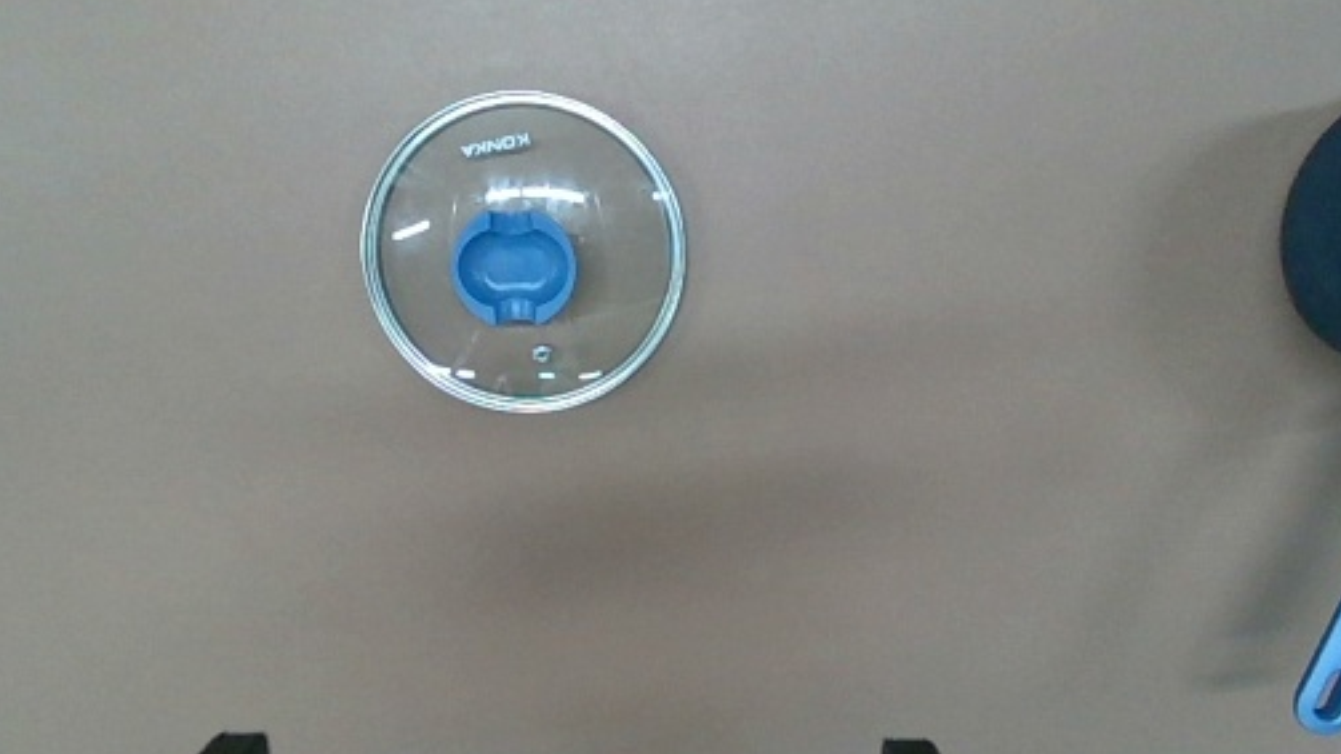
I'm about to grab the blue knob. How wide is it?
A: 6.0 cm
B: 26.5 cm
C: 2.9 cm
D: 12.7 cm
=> A
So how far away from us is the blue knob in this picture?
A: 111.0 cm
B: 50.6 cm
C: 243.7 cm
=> B
